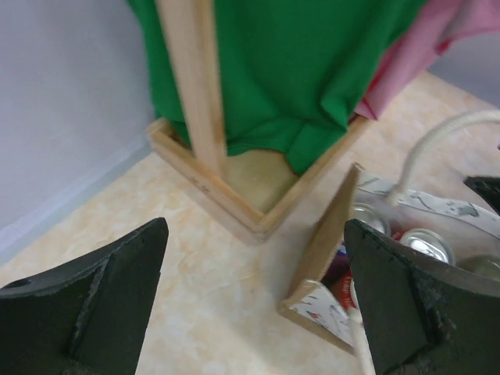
Is the target, the canvas bag at (469, 228), left or right of where the fingers are? -> right
How far should the end effector advance along its axis to be level with the canvas bag at (469, 228)? Measure in cm. -> 8.7 centimeters
